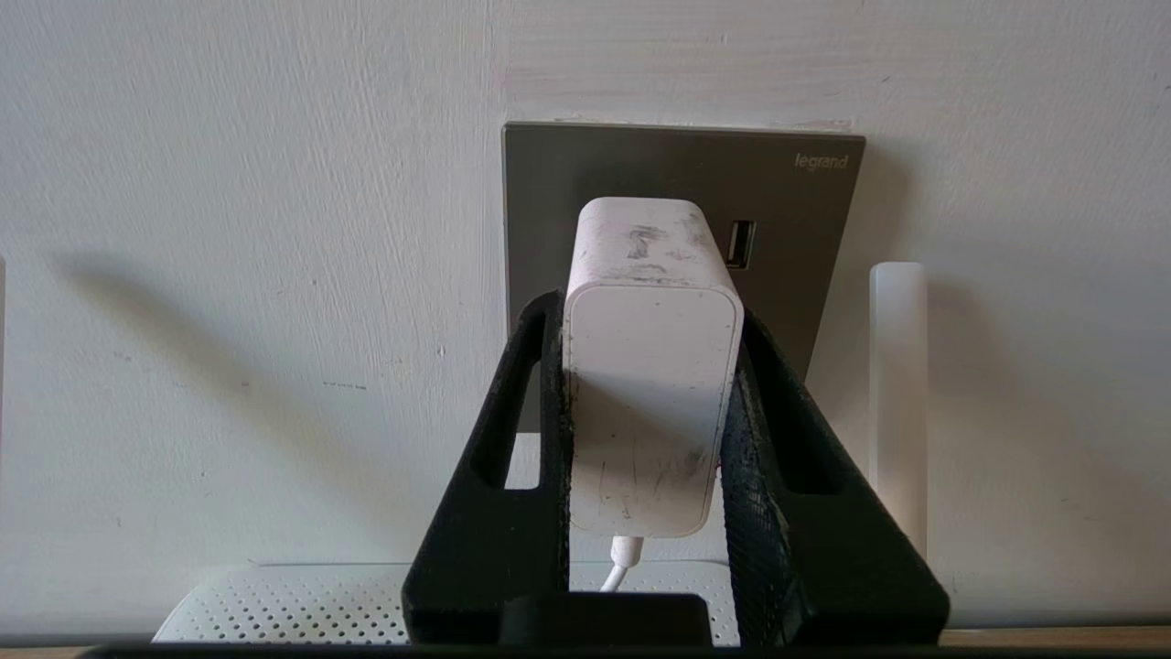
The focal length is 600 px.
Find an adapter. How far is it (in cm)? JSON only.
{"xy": [652, 384], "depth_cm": 10.3}
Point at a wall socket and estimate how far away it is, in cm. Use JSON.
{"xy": [805, 210], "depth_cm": 14.8}
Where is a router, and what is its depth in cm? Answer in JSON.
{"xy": [302, 599], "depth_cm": 20.8}
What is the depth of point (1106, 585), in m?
0.229
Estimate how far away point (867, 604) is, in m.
0.065
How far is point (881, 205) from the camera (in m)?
0.154
